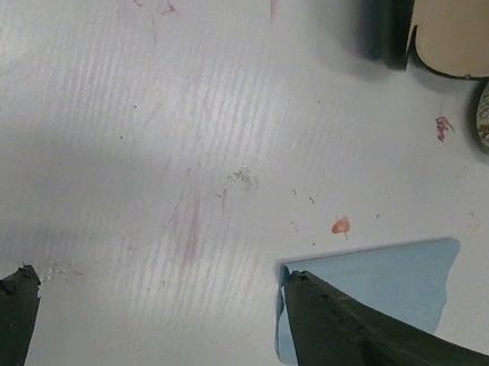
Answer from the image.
What left-right shift would put the TCP in line with the light blue cloth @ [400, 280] in cm? Leave out the unit. Count right as positive. +14.9
Along the approach axis only, how far from the fingertips to the light blue cloth in cm? Leave out the unit. 7.7
